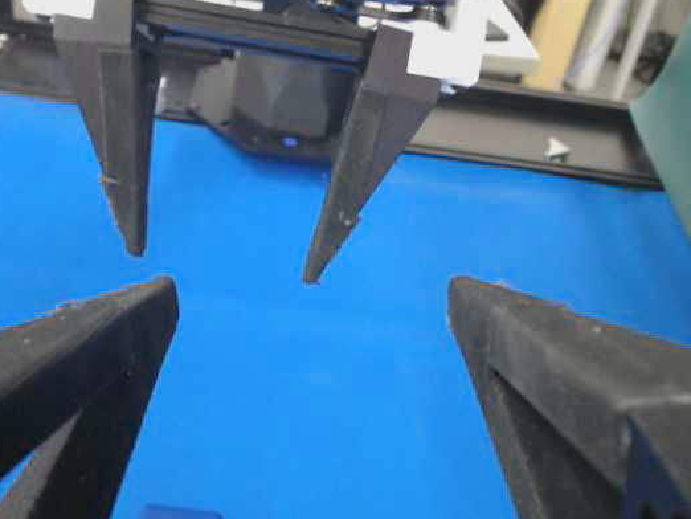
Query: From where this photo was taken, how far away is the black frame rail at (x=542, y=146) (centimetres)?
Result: 88.7 cm
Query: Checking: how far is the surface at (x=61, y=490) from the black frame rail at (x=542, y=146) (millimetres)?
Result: 818 mm
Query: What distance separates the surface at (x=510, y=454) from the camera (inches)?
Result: 5.1 in
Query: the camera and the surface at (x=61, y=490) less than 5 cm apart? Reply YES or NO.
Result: NO
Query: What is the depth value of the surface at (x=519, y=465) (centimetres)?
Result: 12.5 cm
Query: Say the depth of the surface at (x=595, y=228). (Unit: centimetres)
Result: 77.1 cm
